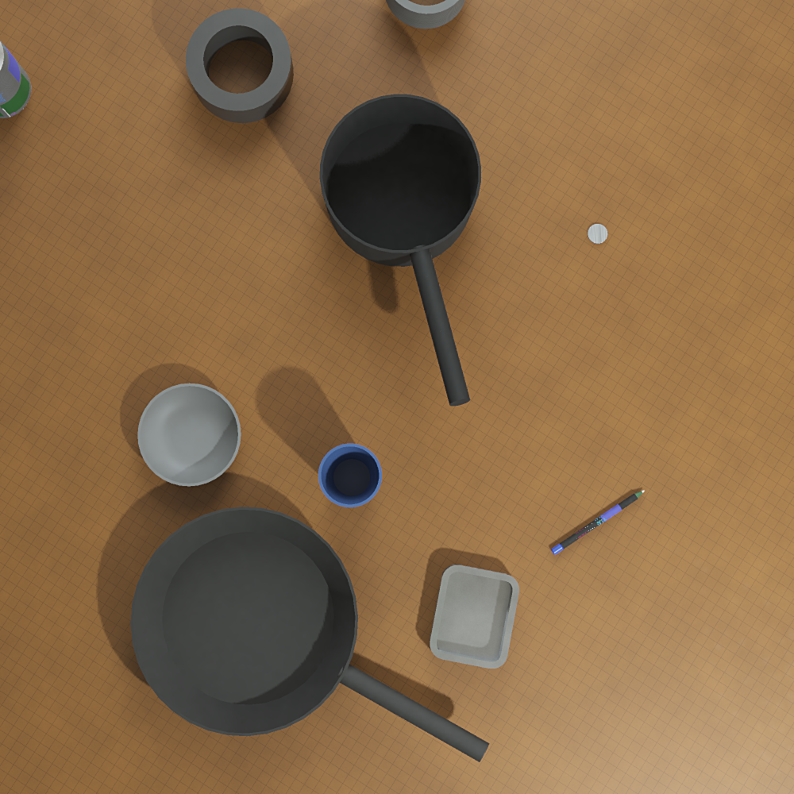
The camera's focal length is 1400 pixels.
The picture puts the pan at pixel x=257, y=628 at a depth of 152 centimeters.
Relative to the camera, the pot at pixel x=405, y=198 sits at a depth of 156 centimeters.
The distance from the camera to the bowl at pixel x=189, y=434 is 153 centimeters.
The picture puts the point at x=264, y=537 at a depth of 152 centimeters.
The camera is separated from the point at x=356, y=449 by 146 centimeters.
